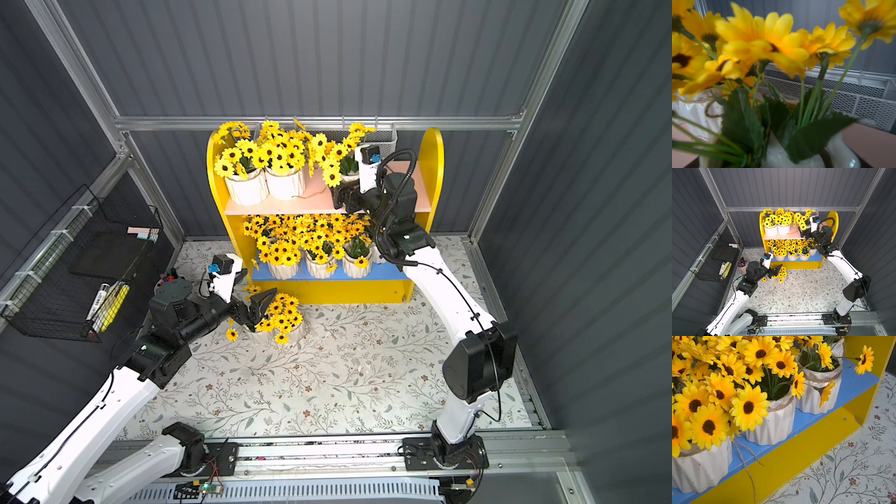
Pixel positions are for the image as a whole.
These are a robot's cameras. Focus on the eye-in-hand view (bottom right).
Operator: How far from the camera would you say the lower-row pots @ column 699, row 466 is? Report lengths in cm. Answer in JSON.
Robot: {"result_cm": 25.7}
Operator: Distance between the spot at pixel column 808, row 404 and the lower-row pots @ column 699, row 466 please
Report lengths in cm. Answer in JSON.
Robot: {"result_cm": 19.7}
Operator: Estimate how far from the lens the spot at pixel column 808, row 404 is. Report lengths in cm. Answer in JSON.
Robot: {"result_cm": 37.9}
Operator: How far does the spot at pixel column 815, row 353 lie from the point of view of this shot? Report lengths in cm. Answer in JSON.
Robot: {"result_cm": 36.1}
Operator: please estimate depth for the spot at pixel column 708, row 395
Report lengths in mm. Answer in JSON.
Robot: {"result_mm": 205}
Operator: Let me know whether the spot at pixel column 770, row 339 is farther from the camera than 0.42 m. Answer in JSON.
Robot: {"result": false}
